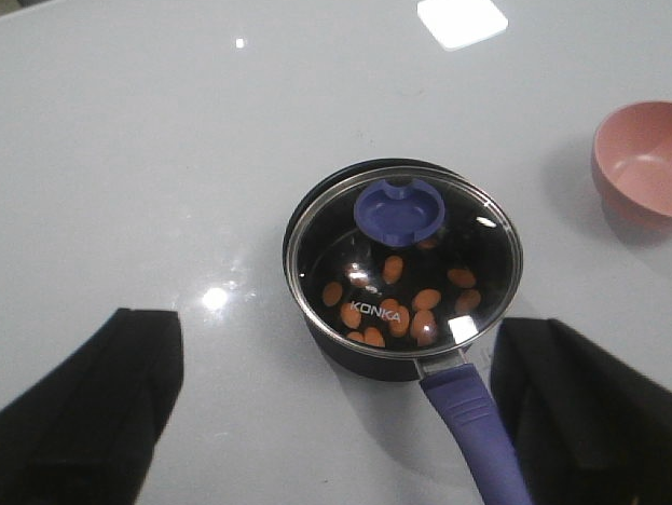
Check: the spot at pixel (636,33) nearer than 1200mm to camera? Yes.
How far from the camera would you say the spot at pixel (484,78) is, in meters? 0.601m.
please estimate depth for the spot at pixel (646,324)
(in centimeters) 44.4cm.
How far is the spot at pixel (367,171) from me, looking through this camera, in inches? 17.3in.
